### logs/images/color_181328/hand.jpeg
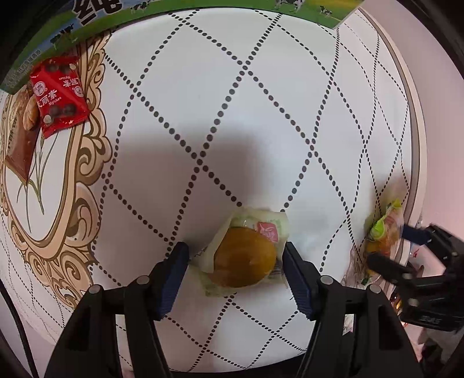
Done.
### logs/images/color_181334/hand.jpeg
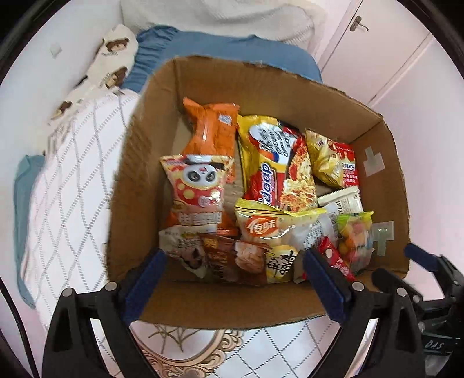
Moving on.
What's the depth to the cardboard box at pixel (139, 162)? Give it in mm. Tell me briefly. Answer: It's roughly 138 millimeters from the lens.
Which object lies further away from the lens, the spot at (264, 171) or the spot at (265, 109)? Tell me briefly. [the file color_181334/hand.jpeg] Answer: It would be the spot at (265, 109).
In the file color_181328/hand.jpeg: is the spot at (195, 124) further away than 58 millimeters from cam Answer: Yes.
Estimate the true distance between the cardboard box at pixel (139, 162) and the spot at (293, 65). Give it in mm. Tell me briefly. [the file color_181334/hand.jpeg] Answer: They're about 1143 millimeters apart.
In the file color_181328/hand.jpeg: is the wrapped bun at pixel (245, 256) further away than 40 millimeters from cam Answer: Yes.
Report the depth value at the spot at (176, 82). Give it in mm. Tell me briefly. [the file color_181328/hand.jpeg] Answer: The spot at (176, 82) sits about 87 millimeters away.
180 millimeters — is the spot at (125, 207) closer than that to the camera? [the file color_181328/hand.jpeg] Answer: Yes.
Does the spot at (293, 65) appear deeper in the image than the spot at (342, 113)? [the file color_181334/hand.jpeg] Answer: Yes.
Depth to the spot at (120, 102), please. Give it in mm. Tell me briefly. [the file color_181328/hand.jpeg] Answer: 82 millimeters or so.
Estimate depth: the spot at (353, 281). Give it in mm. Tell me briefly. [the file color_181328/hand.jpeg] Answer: Around 144 millimeters.
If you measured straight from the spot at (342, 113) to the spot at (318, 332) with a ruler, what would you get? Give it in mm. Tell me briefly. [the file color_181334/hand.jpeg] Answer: Best guess: 335 millimeters.
